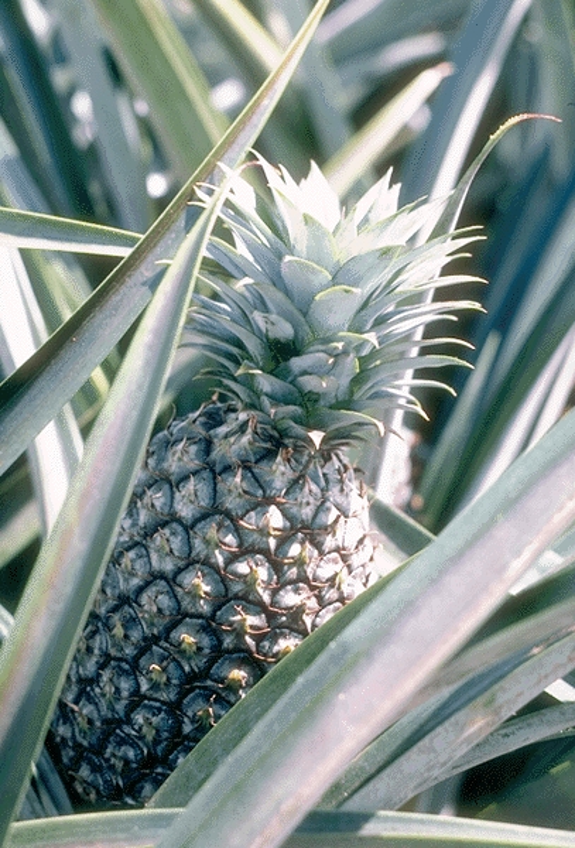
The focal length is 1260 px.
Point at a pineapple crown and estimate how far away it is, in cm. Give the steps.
Pixel: (325, 303)
Edges: (277, 427), (387, 173)
Size in pixels = sqrt((387 - 277)**2 + (427 - 173)**2) = 277 px
Real size ~ 11.7 cm
Depth = focal length * real size / size in pixels = 1260 * 11.7 / 277 = 53.2 cm
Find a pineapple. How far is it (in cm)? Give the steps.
Pixel: (255, 475)
Edges: (108, 803), (384, 181)
Size in pixels = sqrt((384 - 108)**2 + (803 - 181)**2) = 680 px
Real size ~ 28.8 cm
Depth = focal length * real size / size in pixels = 1260 * 28.8 / 680 = 53.4 cm
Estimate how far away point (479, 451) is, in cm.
71.5
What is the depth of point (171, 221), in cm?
48.4
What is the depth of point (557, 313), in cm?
72.1
